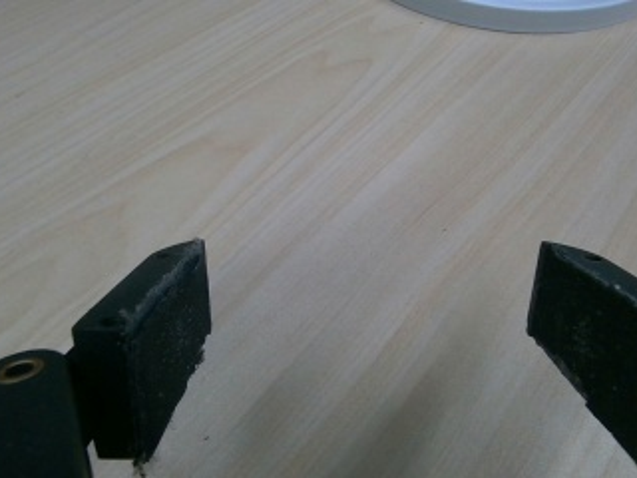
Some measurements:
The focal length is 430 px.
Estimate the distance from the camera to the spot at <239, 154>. 18.1 centimeters
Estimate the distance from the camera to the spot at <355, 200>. 16.6 centimeters
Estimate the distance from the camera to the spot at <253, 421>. 12.5 centimeters
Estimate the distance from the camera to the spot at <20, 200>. 17.1 centimeters
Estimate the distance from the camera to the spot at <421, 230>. 15.8 centimeters
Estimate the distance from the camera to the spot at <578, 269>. 8.1 centimeters
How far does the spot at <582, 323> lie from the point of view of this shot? 8.1 centimeters
